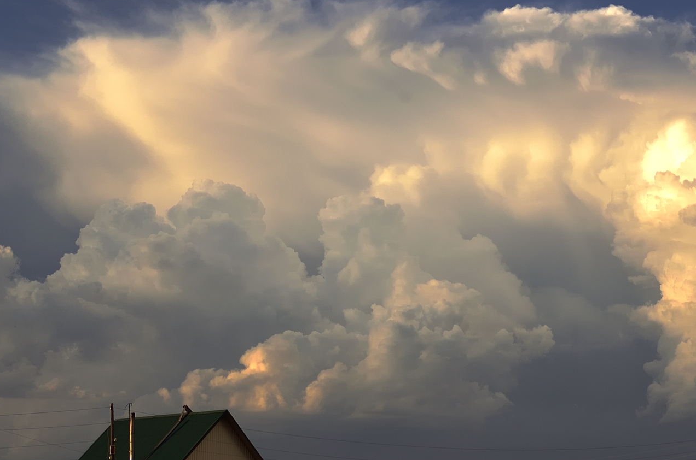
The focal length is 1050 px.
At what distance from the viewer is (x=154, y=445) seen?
6622cm

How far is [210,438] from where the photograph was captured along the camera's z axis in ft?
211

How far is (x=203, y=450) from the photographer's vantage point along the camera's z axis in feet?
209

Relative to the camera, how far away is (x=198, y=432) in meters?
64.2

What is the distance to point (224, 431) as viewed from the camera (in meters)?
65.3

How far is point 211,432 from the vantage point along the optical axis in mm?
64252

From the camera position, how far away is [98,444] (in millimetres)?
70744
